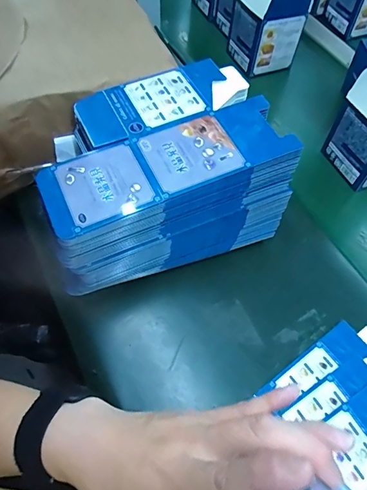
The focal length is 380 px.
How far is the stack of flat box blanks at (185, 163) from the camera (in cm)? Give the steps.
Edge pixels: (46, 213), (297, 138)
Physical span ≈ 28.9 cm
Span in the image = √((297 − 46)² + (213 − 138)²) = 262 px
Distance from the camera = focal length × physical span ÷ span in the image = 380 × 28.9 ÷ 262 = 41.9 cm
